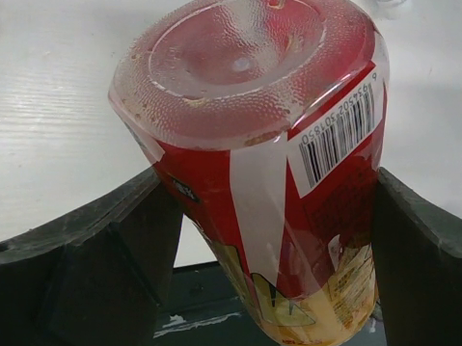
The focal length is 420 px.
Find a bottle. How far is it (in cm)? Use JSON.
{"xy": [250, 88], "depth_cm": 9.6}
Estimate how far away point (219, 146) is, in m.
0.09
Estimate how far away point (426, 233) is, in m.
0.08
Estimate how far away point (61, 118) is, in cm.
29.8
